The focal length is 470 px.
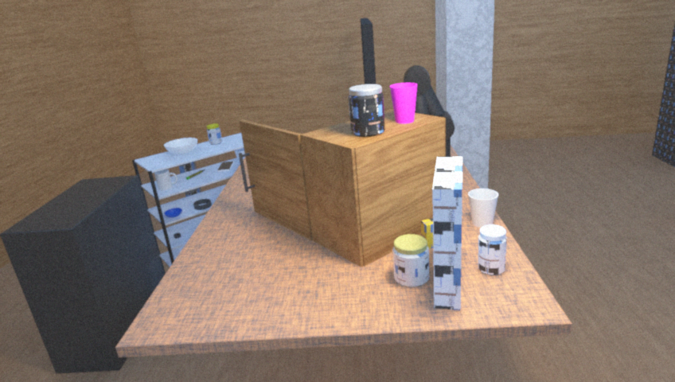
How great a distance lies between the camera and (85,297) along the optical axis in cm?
183.4

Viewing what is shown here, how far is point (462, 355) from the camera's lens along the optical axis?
6.176ft

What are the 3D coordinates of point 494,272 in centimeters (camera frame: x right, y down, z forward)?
(36.7, 19.1, 109.2)

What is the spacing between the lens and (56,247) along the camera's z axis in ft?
5.751

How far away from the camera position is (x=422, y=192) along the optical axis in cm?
126.1

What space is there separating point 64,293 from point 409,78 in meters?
1.545

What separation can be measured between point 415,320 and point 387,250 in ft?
0.918

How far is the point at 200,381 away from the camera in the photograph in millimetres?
1876

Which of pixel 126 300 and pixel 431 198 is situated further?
pixel 126 300

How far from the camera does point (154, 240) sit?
7.773 feet

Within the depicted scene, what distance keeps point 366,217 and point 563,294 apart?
4.899 feet

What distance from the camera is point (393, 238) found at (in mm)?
1234

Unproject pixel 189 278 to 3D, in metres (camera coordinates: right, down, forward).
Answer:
(-0.381, 0.227, 1.208)

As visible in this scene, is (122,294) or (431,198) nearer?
(431,198)

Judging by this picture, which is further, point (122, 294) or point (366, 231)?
point (122, 294)

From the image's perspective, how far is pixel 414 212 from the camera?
49.67 inches

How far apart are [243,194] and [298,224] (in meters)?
0.434

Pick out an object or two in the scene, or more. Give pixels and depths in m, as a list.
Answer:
- jar [492,250]: 1.072 m
- box [447,232]: 0.930 m
- cup [482,207]: 1.293 m
